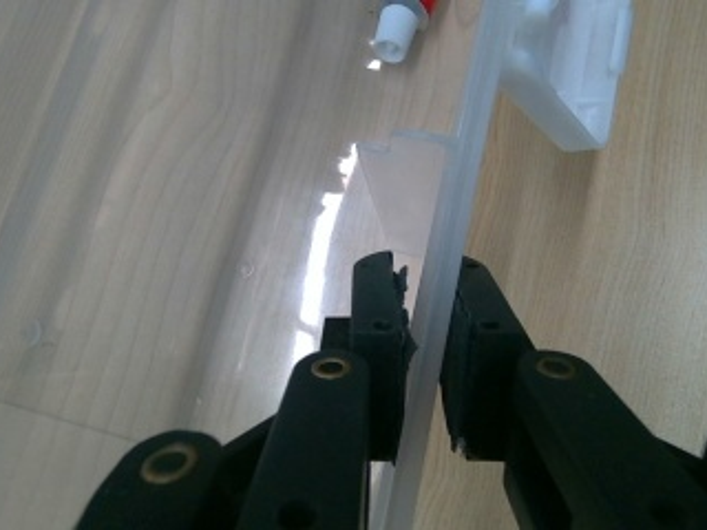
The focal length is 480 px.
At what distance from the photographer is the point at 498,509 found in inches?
6.40

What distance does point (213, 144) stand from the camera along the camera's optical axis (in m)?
0.20

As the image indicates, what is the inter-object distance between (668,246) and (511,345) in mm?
134

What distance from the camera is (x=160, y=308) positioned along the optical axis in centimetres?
19.1

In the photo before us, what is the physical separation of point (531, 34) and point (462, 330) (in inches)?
2.18

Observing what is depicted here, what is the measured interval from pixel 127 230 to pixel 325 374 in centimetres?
15.7

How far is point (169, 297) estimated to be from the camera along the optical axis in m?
0.19

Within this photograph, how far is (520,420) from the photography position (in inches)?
2.83

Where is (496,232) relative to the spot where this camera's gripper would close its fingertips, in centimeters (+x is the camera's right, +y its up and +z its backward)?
(4.1, 2.0, -6.7)

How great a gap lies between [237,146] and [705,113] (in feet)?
0.60

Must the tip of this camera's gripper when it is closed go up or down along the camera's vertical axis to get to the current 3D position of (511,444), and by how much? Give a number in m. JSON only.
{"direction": "down", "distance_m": 0.021}

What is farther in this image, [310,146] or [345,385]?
[310,146]

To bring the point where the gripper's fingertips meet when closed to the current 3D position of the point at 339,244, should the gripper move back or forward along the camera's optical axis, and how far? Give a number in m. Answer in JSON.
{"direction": "forward", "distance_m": 0.073}

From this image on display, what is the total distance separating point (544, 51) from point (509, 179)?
0.324ft

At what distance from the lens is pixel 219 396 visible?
181mm

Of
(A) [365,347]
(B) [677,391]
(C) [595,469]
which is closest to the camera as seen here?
(C) [595,469]

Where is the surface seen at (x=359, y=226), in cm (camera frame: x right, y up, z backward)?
(0.2, 1.5, -18.7)

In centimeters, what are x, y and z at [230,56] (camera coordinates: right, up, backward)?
(-5.3, 9.0, -20.7)

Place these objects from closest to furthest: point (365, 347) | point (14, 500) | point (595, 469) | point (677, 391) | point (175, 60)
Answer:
point (595, 469)
point (365, 347)
point (677, 391)
point (14, 500)
point (175, 60)

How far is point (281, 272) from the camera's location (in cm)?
18.7

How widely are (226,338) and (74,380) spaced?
63mm

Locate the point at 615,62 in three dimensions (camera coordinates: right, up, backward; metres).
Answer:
(0.074, 0.057, -0.133)

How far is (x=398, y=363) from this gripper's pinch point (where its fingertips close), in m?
0.04

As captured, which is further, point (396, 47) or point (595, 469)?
point (396, 47)

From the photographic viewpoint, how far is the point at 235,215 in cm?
19.4

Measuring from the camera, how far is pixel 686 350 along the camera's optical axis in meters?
0.17
